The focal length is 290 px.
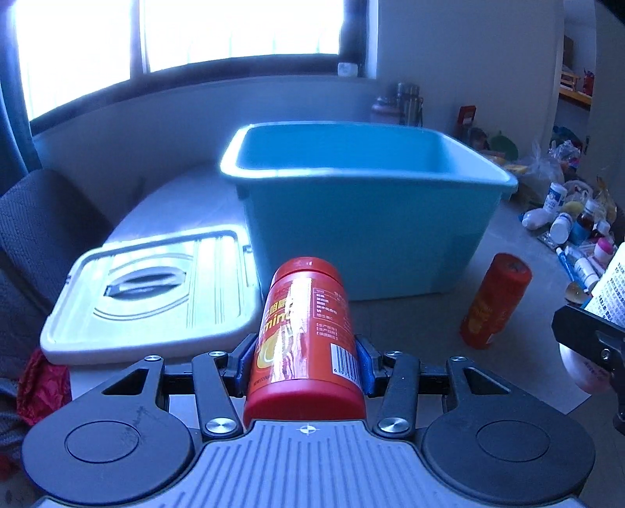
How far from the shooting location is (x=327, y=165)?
0.421 metres

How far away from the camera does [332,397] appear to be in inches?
3.58

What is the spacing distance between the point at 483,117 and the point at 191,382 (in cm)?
108.7

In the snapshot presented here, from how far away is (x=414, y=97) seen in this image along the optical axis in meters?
0.685

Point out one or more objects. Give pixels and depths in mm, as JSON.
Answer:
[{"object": "teal bin", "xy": [367, 219], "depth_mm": 261}, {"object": "red vitamin bottle", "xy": [307, 336], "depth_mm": 117}]

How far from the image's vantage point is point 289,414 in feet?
0.300

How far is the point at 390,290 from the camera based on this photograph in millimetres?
342

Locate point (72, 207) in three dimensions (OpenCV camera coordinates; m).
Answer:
(-0.750, -0.202, 0.692)

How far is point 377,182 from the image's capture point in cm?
22.6

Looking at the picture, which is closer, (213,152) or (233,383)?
(233,383)

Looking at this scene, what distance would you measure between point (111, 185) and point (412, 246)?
929 millimetres

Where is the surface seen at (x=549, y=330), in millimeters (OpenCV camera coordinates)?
(340, 84, 303)

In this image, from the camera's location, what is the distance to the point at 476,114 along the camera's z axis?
2.503 feet

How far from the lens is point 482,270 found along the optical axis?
15.90 inches

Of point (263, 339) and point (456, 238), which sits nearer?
point (263, 339)

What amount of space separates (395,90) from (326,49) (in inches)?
11.60

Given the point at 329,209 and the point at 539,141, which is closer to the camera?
the point at 329,209

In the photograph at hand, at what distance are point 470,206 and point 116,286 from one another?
0.453 metres
